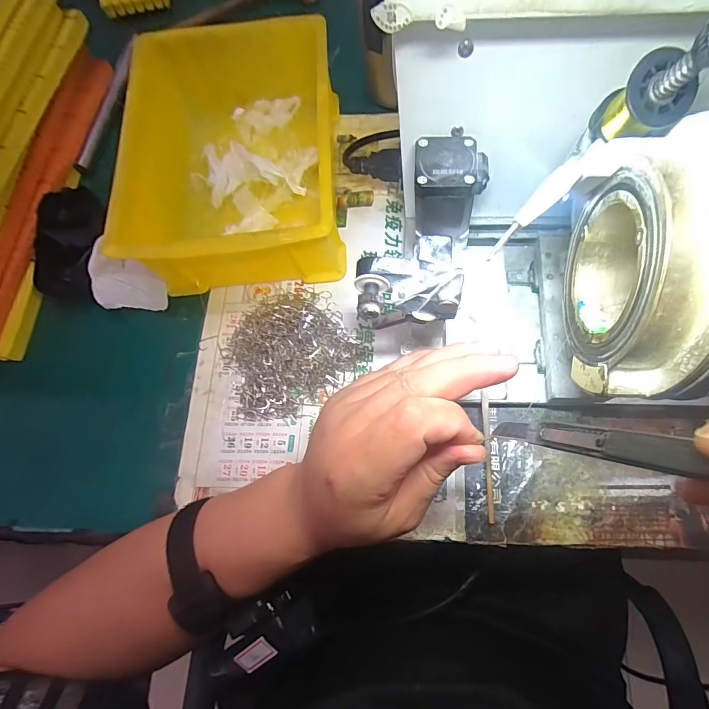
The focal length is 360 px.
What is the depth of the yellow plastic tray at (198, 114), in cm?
34.2
